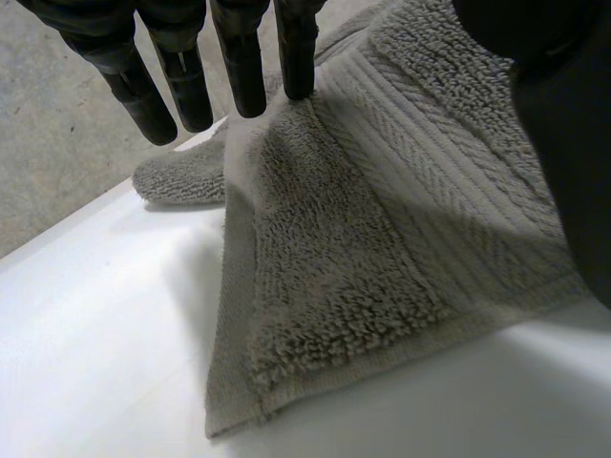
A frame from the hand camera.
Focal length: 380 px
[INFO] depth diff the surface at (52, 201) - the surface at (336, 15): -0.155 meters
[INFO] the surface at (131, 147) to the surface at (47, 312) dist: 0.417 meters
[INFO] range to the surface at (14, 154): 0.515 meters
